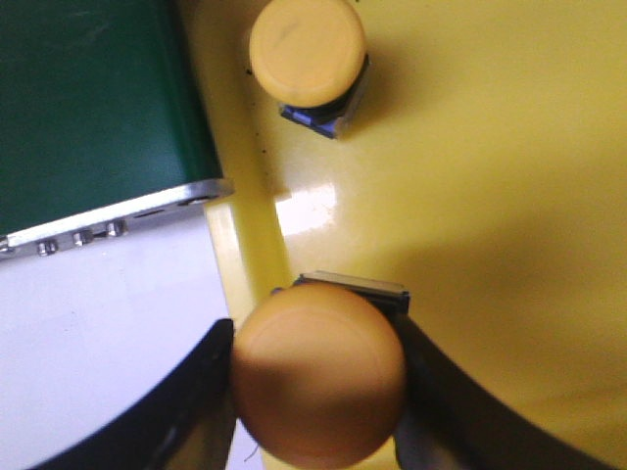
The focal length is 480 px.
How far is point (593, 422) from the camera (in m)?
0.219
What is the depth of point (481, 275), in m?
0.225
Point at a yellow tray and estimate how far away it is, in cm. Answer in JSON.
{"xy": [471, 188], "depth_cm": 22.5}
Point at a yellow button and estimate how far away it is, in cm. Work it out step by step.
Pixel: (308, 43)
Endpoints: (250, 53), (364, 53)
Apparent span = 364 - 250 = 114 px
Real span ≈ 3.9 cm
Depth = focal length · real span / apparent span = 480 · 3.9 / 114 = 16.4 cm
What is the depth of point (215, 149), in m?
0.179
